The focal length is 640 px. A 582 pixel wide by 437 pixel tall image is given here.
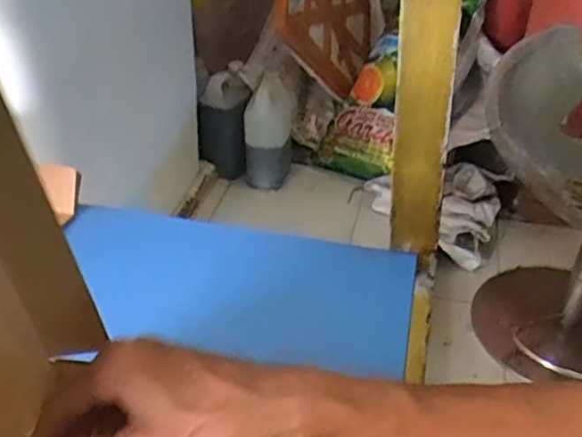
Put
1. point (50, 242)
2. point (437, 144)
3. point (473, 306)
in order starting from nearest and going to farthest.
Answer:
point (50, 242) < point (437, 144) < point (473, 306)

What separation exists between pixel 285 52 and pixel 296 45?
77mm

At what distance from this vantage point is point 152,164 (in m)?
1.764

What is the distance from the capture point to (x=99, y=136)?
1.644 metres

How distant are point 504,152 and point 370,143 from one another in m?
0.656

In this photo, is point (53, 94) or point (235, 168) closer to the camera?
point (53, 94)

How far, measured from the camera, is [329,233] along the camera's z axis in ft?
6.198

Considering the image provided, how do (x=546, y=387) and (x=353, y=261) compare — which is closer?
(x=546, y=387)

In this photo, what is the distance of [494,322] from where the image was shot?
67.41 inches

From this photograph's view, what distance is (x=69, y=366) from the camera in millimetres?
446

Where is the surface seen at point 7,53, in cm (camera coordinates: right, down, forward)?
(-46.3, -27.0, 101.8)

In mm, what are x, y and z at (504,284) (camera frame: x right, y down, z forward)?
(584, 179, 1777)

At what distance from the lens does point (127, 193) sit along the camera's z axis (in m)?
1.806

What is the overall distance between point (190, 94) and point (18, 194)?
1.352 meters

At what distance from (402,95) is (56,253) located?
12.86 inches

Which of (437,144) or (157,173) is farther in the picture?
(157,173)

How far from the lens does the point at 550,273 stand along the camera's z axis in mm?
1852

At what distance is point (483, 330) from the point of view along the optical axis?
5.602 feet

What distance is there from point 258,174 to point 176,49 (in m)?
0.473

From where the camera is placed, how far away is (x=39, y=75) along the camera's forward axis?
1.505 m

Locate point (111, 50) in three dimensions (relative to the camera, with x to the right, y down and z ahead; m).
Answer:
(-0.425, -0.399, 1.493)

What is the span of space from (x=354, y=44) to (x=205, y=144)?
57.3 centimetres

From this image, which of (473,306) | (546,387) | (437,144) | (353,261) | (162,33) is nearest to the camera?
(546,387)
